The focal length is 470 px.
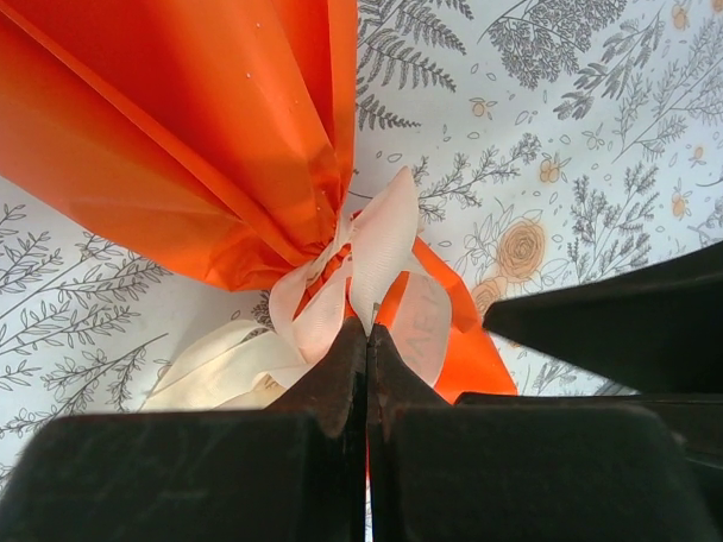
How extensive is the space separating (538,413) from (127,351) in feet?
0.705

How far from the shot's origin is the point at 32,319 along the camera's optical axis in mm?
192

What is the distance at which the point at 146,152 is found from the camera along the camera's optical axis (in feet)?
0.441

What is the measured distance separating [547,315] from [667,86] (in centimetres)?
25.8

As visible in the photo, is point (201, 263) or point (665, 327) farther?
point (201, 263)

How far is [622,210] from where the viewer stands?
328 mm

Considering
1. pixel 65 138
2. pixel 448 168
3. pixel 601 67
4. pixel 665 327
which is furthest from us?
pixel 601 67

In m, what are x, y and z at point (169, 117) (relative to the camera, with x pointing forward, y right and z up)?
(0.142, -0.059, 0.047)

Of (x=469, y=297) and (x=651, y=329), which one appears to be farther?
(x=469, y=297)

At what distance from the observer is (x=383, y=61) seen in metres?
0.230

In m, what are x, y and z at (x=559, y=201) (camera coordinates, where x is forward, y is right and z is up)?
(0.300, 0.128, 0.045)

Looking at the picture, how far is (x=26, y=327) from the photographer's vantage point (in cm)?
19.2

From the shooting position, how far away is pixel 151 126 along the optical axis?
0.132 metres

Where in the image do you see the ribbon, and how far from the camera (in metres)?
(384, 234), 0.151 metres

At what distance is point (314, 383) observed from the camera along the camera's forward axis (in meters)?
0.093

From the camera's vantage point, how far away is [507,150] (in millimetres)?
274

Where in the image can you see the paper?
(167, 128)

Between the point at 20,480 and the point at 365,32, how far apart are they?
233 millimetres

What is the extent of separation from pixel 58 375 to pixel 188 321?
0.057m
